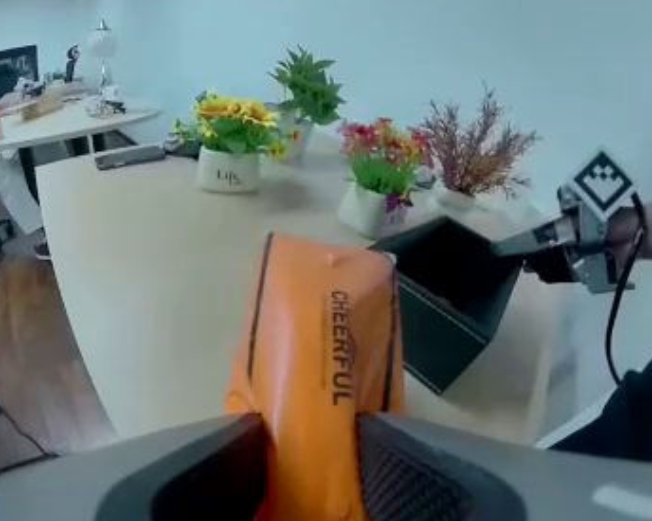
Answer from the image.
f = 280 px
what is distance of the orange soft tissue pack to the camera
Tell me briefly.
Maybe 4.6 inches.
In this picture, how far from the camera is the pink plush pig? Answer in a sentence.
I can't find the pink plush pig in this picture.
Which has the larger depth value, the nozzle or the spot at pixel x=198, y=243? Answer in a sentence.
I can't spot any nozzle.
